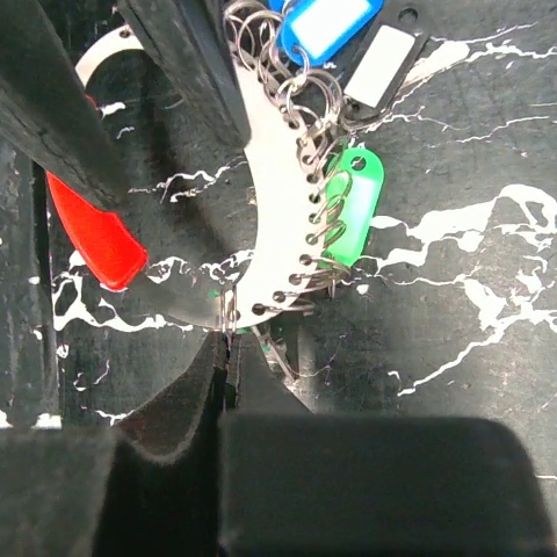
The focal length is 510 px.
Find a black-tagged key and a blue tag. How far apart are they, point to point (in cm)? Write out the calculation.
Black-tagged key: at (388, 51), depth ≈ 19.1 cm
Blue tag: at (319, 35), depth ≈ 18.7 cm
Gap in the image plane ≈ 2.7 cm
Depth gap = 19.1 − 18.7 = 0.4 cm
Distance = √(gap in the image plane² + depth gap²) = √(2.7² + 0.4²) = 2.7 cm
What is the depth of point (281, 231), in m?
0.170
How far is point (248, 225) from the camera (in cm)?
21.1
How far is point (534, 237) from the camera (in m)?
0.181
